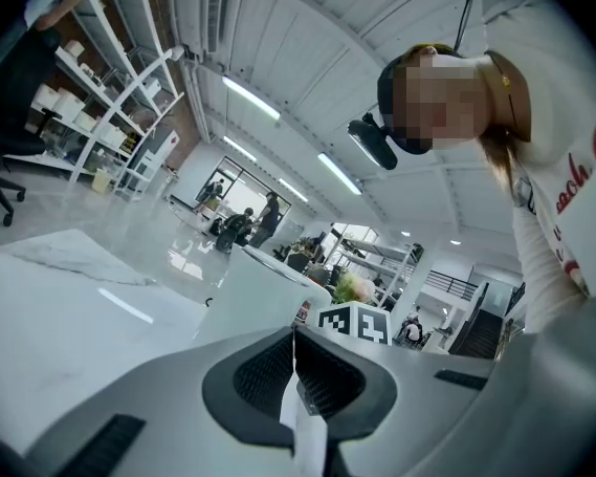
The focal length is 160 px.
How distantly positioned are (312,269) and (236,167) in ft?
14.511

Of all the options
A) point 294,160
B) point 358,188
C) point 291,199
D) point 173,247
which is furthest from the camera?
point 291,199

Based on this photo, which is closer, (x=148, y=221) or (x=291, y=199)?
(x=148, y=221)

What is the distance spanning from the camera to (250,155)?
15.105 feet

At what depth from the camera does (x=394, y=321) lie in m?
2.521

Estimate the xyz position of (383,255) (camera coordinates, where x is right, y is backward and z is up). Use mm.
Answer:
(1996, -3449, -376)

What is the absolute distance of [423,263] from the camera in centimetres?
262.9

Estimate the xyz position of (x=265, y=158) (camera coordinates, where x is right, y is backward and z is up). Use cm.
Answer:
(-100.3, -467.7, 250.2)

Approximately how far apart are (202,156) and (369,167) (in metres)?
5.344

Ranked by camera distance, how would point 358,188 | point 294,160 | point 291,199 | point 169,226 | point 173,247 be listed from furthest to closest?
1. point 291,199
2. point 294,160
3. point 358,188
4. point 169,226
5. point 173,247

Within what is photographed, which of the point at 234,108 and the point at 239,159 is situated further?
the point at 239,159

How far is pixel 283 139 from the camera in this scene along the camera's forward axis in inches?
140.92

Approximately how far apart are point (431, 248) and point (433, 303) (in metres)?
6.393

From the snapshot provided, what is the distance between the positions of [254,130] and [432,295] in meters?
9.849

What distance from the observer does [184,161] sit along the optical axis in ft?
15.305

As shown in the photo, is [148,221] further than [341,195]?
No

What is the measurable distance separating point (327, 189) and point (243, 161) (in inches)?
119.29

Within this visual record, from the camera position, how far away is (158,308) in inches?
12.13

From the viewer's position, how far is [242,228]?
3.034 metres

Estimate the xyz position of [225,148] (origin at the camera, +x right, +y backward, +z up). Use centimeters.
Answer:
(-255.6, -502.5, 325.3)

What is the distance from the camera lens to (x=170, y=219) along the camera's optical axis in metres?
2.634

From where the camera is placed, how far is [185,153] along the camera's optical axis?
14.832 feet

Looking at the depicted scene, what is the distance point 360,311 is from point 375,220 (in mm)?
4758
